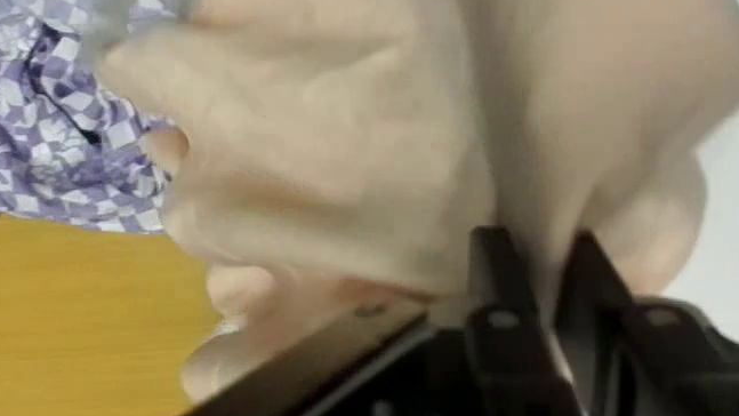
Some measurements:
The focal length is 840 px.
Give a pixel on any shirt, and its distance along the optical axis in centimetres. -> x=359, y=96, 19.1 centimetres
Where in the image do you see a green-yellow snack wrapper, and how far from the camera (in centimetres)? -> I can't tell, because I don't see any green-yellow snack wrapper.
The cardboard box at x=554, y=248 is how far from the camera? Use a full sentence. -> I don't see the cardboard box anywhere in the frame.
